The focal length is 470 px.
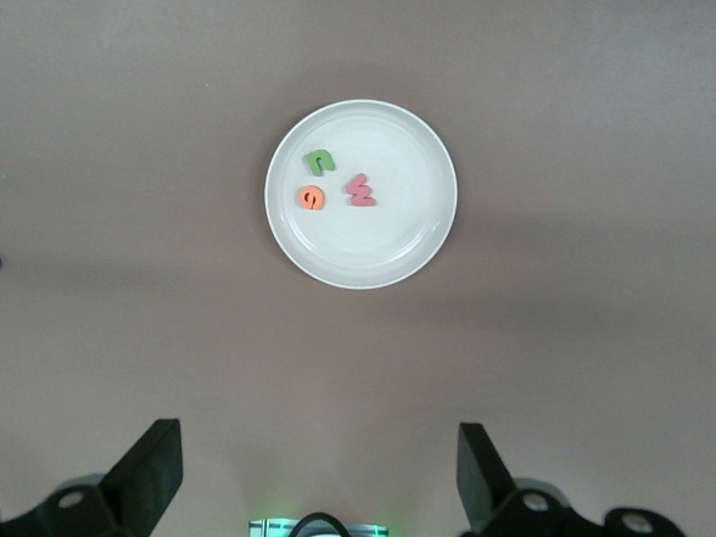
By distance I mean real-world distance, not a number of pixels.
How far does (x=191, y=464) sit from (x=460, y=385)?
36.7cm

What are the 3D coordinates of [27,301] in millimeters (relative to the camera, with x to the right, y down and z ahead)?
(-381, 38, 537)

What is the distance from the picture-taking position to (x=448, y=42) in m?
0.458

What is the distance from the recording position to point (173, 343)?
560 millimetres

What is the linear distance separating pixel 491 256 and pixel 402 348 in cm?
15.1

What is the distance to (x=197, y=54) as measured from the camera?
1.490 ft

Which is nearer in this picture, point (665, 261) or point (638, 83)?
point (638, 83)

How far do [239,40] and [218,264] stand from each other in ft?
0.768

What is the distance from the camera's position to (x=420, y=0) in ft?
1.459

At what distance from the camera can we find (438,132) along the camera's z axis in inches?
19.13

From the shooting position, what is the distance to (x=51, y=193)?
49.5cm

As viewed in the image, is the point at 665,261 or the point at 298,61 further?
the point at 665,261

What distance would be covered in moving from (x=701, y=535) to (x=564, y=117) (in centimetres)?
63.4

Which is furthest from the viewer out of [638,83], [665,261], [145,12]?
[665,261]

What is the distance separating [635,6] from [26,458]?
87.8 centimetres

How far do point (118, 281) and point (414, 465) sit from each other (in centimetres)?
43.8

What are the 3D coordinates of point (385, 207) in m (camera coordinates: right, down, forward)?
(0.029, -0.066, 0.508)

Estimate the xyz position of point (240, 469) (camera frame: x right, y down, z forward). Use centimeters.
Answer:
(-15.6, 26.6, 62.5)

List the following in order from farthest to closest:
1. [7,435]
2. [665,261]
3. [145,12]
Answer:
[7,435], [665,261], [145,12]

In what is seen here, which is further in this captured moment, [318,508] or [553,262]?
[318,508]

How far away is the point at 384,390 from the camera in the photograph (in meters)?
0.588

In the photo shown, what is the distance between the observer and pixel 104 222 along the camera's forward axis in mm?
508

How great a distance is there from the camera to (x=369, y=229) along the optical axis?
51.6 cm
